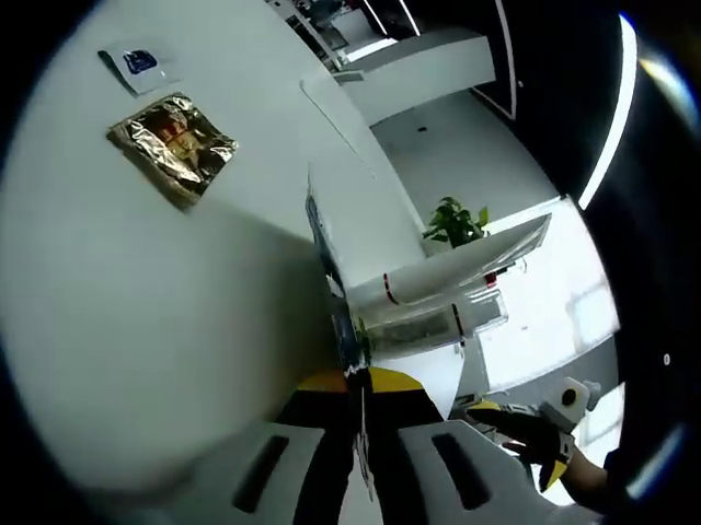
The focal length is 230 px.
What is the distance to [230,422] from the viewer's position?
6.7 centimetres

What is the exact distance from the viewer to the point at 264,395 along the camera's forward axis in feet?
0.289

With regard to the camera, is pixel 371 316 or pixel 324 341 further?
pixel 371 316

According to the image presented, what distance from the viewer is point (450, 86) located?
2174mm

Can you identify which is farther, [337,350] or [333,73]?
[333,73]

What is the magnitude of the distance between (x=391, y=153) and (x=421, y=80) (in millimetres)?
1240

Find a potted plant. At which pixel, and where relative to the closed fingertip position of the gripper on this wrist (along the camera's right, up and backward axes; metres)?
(455, 222), offset (0.447, 0.227, -0.829)

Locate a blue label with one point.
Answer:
(137,63)

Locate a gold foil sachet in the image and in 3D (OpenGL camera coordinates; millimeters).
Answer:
(173,142), at (-93, 61, -79)

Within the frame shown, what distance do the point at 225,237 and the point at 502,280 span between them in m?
2.635

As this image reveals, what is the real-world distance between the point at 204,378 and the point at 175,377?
13 mm

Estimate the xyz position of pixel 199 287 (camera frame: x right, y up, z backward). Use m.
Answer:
(-0.065, -0.010, -0.081)

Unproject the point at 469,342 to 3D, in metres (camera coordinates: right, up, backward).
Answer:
(1.201, -0.849, -2.123)

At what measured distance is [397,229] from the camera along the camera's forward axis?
546 millimetres

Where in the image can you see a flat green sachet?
(337, 287)

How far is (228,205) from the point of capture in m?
0.110

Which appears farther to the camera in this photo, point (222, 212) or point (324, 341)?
point (324, 341)

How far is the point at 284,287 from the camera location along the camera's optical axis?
0.431 ft

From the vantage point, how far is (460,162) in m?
2.648

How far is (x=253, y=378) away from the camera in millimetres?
87

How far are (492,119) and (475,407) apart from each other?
12.685 ft
